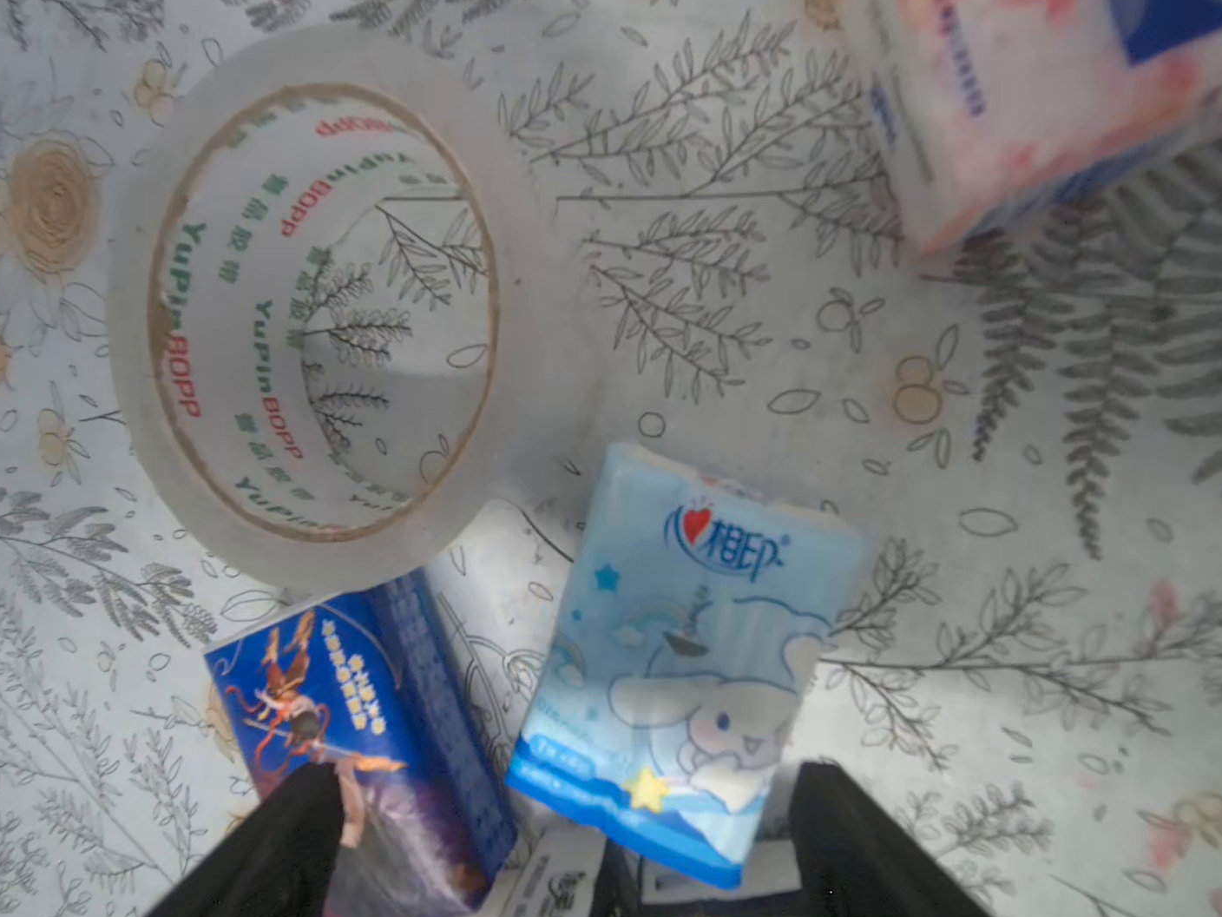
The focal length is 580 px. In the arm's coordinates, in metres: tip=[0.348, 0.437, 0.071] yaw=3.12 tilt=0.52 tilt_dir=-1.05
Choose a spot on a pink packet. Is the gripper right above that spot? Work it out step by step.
Pink packet: at (1094, 77)
Where the gripper would land: (599, 734)
Gap right in the picture ≈ 0.076 m
Gap up in the picture ≈ 0.107 m
Picture right, in the arm's axes = (cos(yaw), sin(yaw)) = (cos(3.12), sin(3.12)) = (-1.000, 0.022)
Picture up, in the arm's axes = (-sin(yaw), cos(yaw)) = (-0.022, -1.000)
Move = gap right × picture right + gap up × picture up = 0.076 × (-1.000, 0.022) + 0.107 × (-0.022, -1.000) = (-0.078, -0.105) m
New position = tip + move = (0.348, 0.437) + (-0.078, -0.105) = (0.270, 0.332) m
Length of the move = √((-0.078)² + (-0.105)²) = 0.131 m
Lined up (within 0.02 m)? 0.131 ≥ 0.02, so no
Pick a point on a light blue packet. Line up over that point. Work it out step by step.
Light blue packet: at (688, 663)
Where the gripper would land: (599, 734)
Gap right in the picture ≈ 0.017 m
Gap up in the picture ≈ 0.015 m
Picture right, in the arm's axes = (cos(yaw), sin(yaw)) = (cos(3.12), sin(3.12)) = (-1.000, 0.022)
Picture up, in the arm's axes = (-sin(yaw), cos(yaw)) = (-0.022, -1.000)
Move = gap right × picture right + gap up × picture up = 0.017 × (-1.000, 0.022) + 0.015 × (-0.022, -1.000) = (-0.017, -0.015) m
New position = tip + move = (0.348, 0.437) + (-0.017, -0.015) = (0.331, 0.422) m
Length of the move = √((-0.017)² + (-0.015)²) = 0.023 m
Lined up before moving (within 0.02 m)? 0.023 ≥ 0.02, so no
